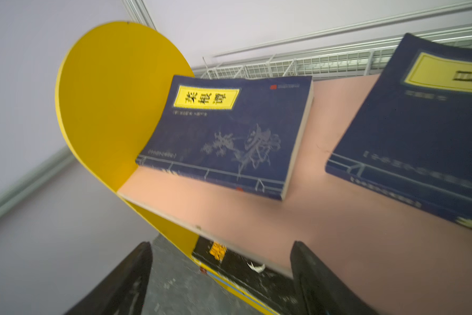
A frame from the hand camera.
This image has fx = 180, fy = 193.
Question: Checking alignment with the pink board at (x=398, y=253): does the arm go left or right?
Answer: right

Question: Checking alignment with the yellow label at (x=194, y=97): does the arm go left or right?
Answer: left

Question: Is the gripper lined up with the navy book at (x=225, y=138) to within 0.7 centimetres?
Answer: no

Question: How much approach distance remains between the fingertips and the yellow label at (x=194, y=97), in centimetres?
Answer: around 18.1 centimetres

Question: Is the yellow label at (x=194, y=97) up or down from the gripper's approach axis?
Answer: up

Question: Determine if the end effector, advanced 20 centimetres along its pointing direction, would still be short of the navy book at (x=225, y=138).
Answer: no

